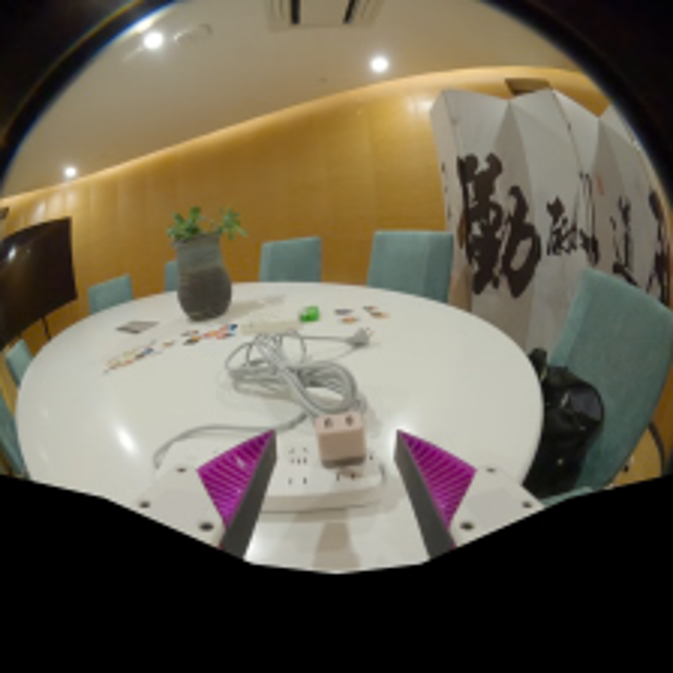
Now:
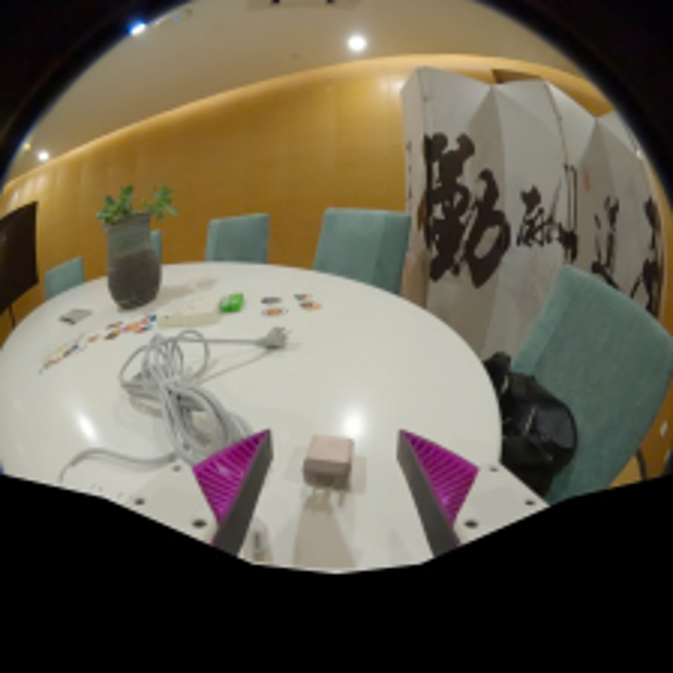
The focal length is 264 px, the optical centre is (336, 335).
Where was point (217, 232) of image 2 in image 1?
[271, 255]
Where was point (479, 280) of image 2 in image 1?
[517, 291]
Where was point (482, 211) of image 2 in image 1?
[514, 226]
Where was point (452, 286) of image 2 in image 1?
[493, 299]
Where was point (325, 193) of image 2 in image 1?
[368, 216]
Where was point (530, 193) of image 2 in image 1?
[554, 205]
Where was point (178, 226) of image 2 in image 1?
[225, 250]
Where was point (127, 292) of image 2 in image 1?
[201, 305]
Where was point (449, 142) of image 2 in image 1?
[479, 163]
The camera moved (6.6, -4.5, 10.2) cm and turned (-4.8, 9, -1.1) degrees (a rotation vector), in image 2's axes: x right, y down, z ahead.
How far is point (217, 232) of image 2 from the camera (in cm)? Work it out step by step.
In image 1: (271, 255)
Lens distortion: too large to triangulate
Estimated depth ≈ 152.1 cm
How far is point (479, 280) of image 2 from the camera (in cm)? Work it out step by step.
In image 1: (517, 291)
Lens distortion: too large to triangulate
Estimated depth ≈ 120.0 cm
